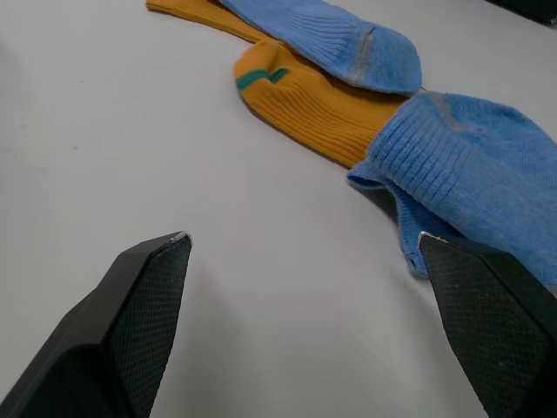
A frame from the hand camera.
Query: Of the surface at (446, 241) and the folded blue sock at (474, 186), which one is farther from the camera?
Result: folded blue sock at (474, 186)
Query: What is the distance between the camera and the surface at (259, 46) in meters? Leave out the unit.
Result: 0.208
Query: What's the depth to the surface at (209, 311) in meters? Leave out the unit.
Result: 0.114
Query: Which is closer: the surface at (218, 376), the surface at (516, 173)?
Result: surface at (218, 376)
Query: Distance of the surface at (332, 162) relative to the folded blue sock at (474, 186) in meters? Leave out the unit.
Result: 0.064
